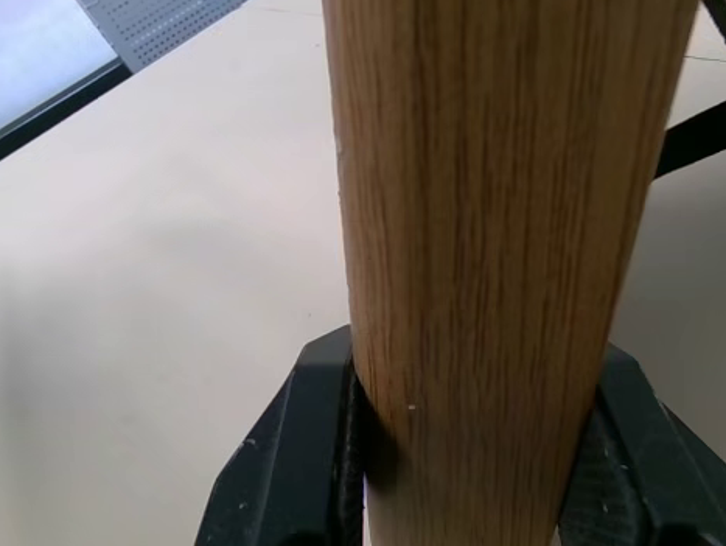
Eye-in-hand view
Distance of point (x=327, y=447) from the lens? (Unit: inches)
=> 2.4
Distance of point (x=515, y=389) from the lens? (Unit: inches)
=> 2.6
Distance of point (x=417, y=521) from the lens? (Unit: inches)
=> 3.1
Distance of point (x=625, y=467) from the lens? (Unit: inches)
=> 2.3
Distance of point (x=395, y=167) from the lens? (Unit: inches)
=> 2.2
